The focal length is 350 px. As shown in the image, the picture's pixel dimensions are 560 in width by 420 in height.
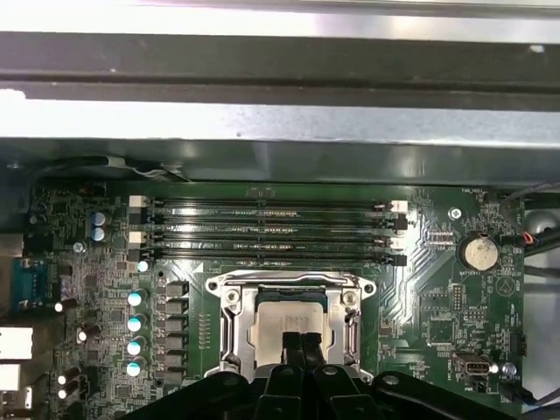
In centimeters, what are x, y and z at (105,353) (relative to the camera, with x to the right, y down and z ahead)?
(-10.5, 8.5, 20.9)

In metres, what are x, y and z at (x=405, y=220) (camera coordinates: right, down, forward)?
(0.072, 0.004, 0.197)

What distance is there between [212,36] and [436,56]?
0.04m

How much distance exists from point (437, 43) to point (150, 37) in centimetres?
5.1

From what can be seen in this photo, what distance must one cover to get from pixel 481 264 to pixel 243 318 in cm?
14.5

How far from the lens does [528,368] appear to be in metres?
0.22

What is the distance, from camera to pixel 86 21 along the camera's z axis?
0.06 m

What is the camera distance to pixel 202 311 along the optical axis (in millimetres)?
209

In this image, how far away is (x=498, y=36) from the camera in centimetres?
6.1

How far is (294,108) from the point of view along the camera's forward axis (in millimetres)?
62

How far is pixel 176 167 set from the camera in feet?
0.60

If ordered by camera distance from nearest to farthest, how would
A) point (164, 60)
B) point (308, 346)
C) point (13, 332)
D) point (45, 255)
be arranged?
point (164, 60)
point (308, 346)
point (13, 332)
point (45, 255)

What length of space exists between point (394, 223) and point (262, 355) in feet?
0.35

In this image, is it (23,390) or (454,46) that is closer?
(454,46)

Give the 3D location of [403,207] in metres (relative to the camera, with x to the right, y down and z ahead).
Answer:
(0.070, -0.003, 0.194)

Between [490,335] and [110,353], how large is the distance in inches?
9.13

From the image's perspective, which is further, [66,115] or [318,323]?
[318,323]

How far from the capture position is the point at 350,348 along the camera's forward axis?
20.4 cm

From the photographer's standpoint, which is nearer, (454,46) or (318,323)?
(454,46)

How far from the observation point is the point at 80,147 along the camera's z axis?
0.14 m

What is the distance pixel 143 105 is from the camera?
0.202 ft

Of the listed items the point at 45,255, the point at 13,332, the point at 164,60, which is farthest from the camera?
the point at 45,255

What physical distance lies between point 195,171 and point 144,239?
0.160 ft
